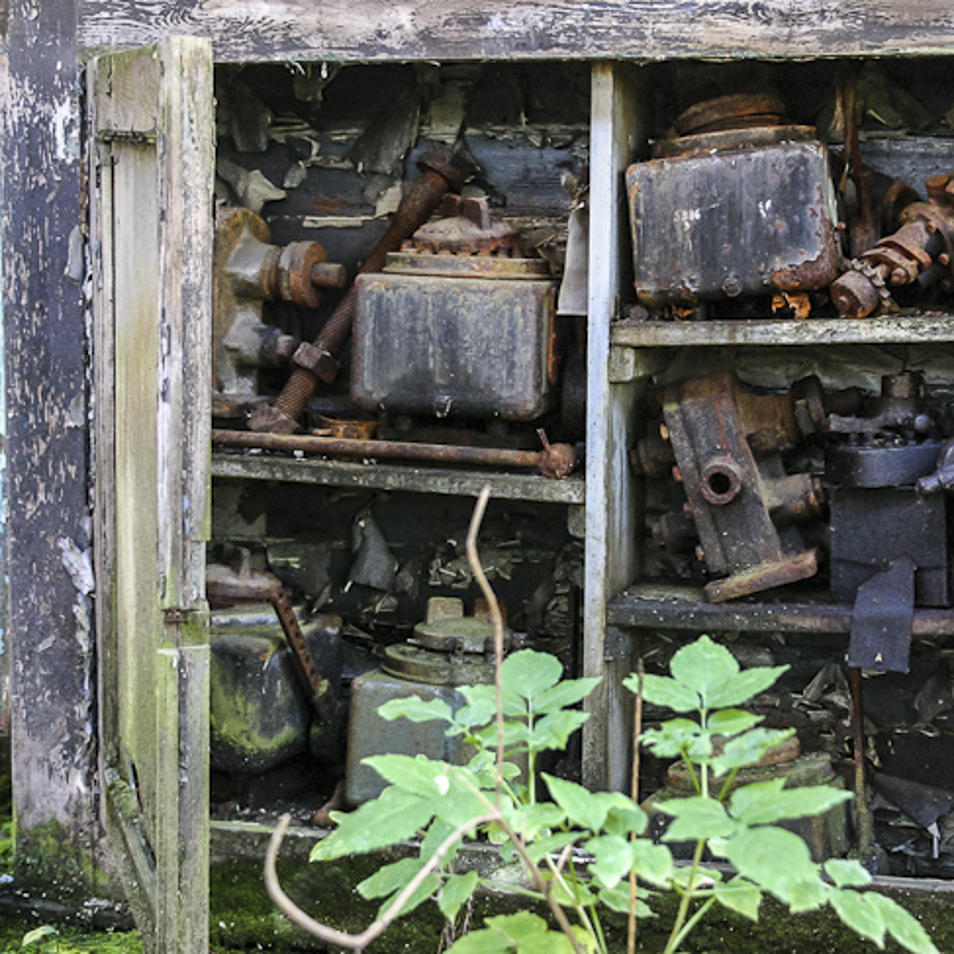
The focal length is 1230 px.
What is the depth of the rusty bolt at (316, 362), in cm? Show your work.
Edges: (296, 349), (337, 374)
Physical size: about 11.7 cm
Apparent size = sqrt((337 - 296)^2 + (374 - 349)^2) = 48 px
Depth = focal length * physical size / apparent size = 1230 * 11.7 / 48 = 299.8 cm
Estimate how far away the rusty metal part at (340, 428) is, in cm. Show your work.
Edges: (311, 424), (378, 430)
Physical size: about 16.1 cm
Apparent size = sqrt((378 - 311)^2 + (430 - 424)^2) = 67 px
Depth = focal length * physical size / apparent size = 1230 * 16.1 / 67 = 295.6 cm
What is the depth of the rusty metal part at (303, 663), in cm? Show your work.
Edges: (279, 587), (329, 721)
Physical size: about 33.5 cm
Apparent size = sqrt((329 - 279)^2 + (721 - 587)^2) = 143 px
Depth = focal length * physical size / apparent size = 1230 * 33.5 / 143 = 288.1 cm
